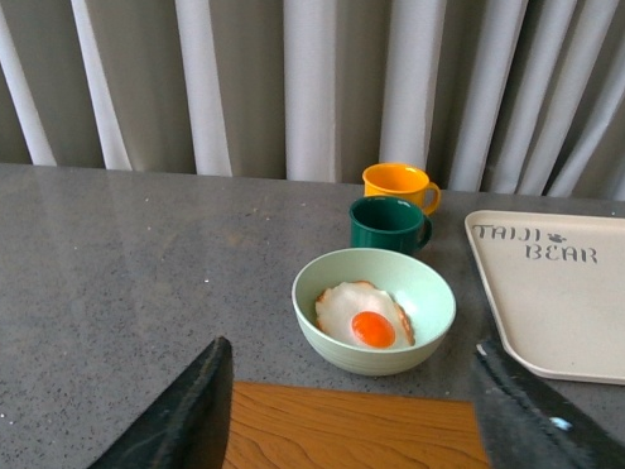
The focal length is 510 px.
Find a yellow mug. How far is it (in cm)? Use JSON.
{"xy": [398, 180], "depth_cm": 61.3}
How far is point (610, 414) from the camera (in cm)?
38.0
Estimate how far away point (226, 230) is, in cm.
59.6
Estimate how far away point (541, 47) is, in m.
0.571
